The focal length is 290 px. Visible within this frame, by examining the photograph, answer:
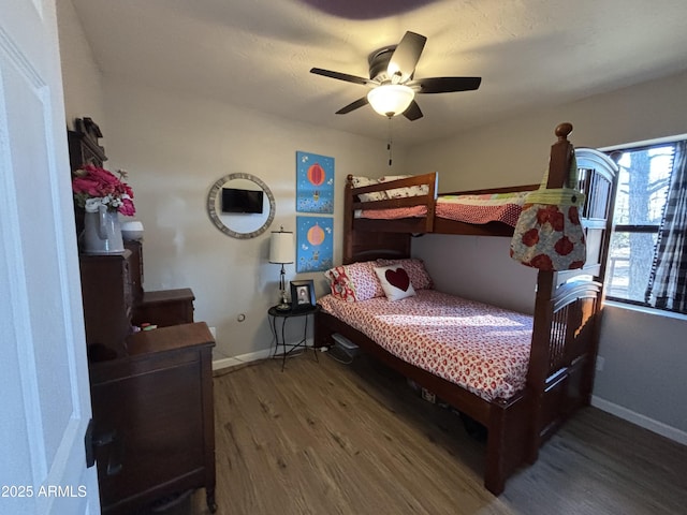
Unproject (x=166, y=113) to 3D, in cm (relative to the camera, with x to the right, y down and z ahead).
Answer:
(-144, -118, 237)

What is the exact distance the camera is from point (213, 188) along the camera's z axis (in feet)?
8.46

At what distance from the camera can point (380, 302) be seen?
288 cm

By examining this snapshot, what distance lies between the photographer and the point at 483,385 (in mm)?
1586

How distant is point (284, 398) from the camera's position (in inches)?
91.7

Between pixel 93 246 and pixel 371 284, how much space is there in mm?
2338

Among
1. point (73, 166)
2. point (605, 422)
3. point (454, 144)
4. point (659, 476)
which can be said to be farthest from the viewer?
point (454, 144)

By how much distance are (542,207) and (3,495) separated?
1894 millimetres

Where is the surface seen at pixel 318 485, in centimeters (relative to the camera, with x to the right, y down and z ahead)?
(-14, 125, 158)

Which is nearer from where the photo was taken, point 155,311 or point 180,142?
point 155,311

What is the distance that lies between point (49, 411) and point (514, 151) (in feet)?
10.8

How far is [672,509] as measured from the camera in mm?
1481

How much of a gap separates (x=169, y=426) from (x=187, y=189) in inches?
74.2

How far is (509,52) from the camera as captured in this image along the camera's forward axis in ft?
5.60

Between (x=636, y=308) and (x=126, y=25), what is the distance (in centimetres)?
376

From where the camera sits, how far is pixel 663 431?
6.54 ft

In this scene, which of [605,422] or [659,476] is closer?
[659,476]

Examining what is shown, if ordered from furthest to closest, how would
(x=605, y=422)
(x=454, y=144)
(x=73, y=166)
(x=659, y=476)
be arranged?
(x=454, y=144) → (x=605, y=422) → (x=659, y=476) → (x=73, y=166)

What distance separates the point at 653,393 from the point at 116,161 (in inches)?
169

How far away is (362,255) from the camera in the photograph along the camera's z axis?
11.3ft

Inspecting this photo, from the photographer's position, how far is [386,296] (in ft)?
9.95

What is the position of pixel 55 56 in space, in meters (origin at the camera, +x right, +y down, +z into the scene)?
(-0.61, -0.43, 0.62)

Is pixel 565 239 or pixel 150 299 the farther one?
pixel 150 299
